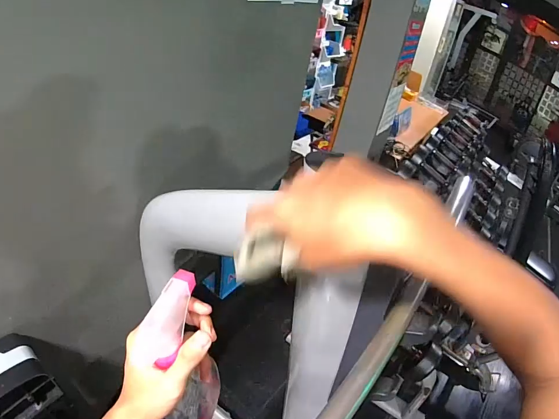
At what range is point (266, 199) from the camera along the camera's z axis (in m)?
0.276

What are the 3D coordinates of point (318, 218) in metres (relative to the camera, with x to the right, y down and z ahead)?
(0.025, 0.006, 0.232)

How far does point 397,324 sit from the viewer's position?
1.305 feet

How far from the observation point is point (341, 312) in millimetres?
443

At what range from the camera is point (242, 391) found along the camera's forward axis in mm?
1445

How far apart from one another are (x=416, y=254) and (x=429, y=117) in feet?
7.429

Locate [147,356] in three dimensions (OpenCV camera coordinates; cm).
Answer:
(-10.4, 11.6, 25.3)

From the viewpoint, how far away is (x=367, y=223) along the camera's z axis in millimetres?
214

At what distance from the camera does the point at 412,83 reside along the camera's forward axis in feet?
7.577

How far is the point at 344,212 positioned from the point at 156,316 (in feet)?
0.518

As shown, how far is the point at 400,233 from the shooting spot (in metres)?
0.208

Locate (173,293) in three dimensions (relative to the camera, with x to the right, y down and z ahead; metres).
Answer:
(-0.082, 0.064, 0.262)

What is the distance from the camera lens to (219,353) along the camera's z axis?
156.1 centimetres

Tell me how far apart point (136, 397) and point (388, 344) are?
0.891 ft

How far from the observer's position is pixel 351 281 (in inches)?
15.88
